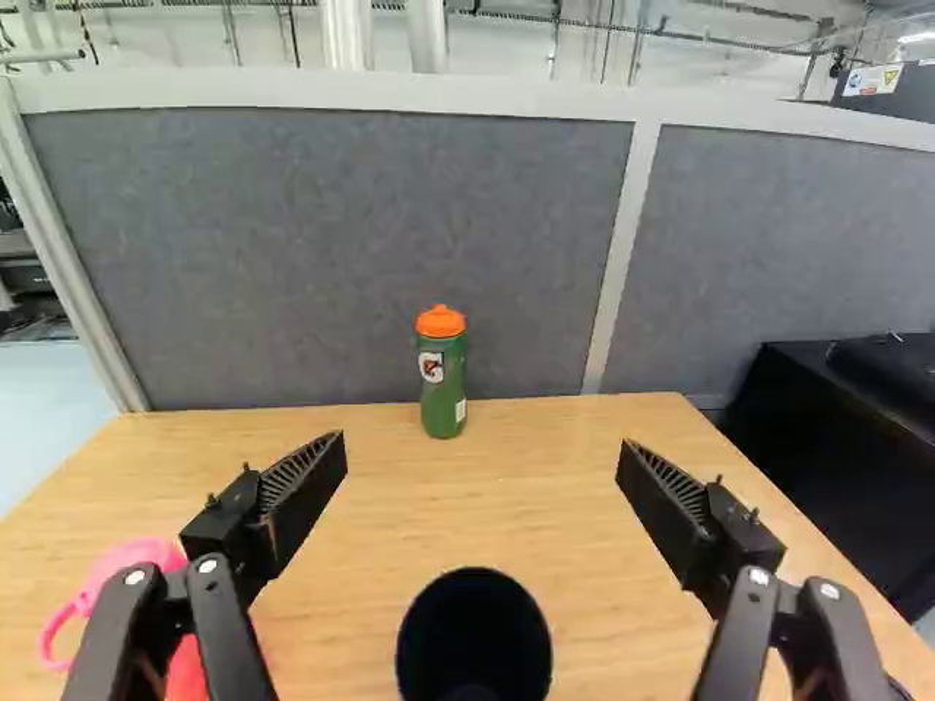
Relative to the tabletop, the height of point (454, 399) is 7.8 cm.
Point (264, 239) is 28.9 cm above the tabletop.
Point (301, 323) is 15.2 cm above the tabletop.
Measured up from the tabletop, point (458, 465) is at 0.0 cm.
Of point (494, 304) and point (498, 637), point (494, 304) is higher.
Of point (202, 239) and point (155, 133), point (155, 133) is higher.
